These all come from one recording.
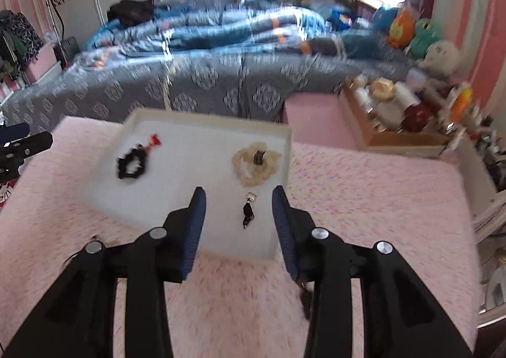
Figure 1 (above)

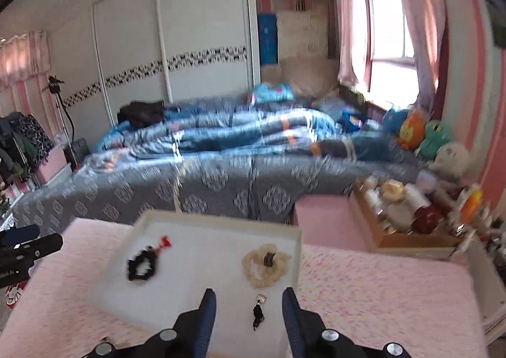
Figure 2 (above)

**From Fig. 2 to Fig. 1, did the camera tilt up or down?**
Down.

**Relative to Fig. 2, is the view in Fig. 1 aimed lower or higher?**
Lower.

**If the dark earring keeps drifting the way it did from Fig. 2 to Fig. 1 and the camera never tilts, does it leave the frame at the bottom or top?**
Top.

